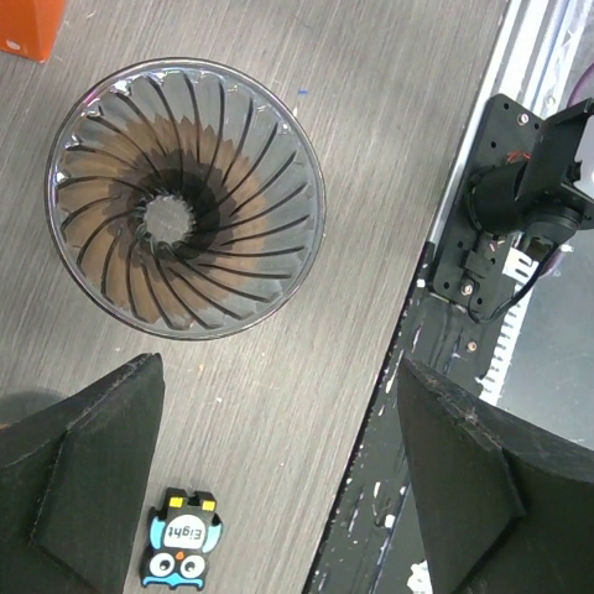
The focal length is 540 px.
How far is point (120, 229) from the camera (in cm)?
24.0
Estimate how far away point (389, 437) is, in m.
0.476
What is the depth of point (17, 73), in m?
0.363
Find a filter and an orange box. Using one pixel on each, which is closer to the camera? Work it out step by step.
Filter: at (187, 182), depth ≈ 26.6 cm
Orange box: at (15, 25), depth ≈ 32.0 cm
Comparison: 26.6 < 32.0
Answer: filter
